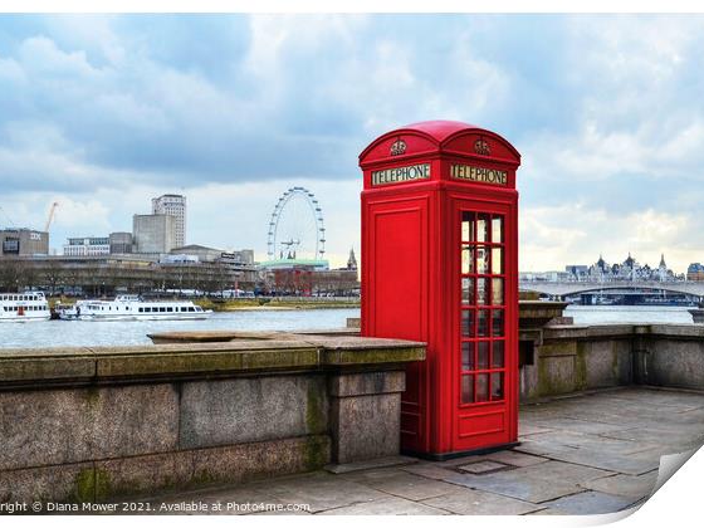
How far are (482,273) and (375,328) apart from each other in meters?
1.02

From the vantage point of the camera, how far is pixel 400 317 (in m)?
6.82

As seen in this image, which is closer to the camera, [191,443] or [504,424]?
[191,443]

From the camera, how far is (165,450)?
5.39 m

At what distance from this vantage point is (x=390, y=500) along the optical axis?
209 inches

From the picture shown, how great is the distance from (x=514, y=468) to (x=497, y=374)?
0.90 m

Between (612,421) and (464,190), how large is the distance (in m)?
3.55

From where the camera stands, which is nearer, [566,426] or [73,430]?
[73,430]

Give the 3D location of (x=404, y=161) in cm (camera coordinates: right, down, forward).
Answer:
(43, -85, 678)

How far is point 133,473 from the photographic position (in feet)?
17.2

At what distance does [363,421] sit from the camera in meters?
6.29

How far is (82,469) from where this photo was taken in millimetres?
5033

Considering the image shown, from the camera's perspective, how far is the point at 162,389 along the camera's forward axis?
17.7ft

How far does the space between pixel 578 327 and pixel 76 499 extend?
7.28 meters

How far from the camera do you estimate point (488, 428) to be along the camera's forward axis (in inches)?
272

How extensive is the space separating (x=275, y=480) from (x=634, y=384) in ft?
24.8

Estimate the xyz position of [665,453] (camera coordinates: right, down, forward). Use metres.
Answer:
(2.68, 1.62, 7.05)

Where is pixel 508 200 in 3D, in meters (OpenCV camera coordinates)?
(1.34, -0.54, 7.03)

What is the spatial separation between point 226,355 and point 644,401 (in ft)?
21.5

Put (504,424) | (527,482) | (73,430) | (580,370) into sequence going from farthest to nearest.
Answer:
(580,370), (504,424), (527,482), (73,430)

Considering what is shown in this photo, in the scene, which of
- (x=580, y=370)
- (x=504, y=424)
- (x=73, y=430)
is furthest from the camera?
(x=580, y=370)

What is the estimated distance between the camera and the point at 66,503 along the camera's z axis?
4.95 m

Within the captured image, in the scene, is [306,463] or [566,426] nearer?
[306,463]
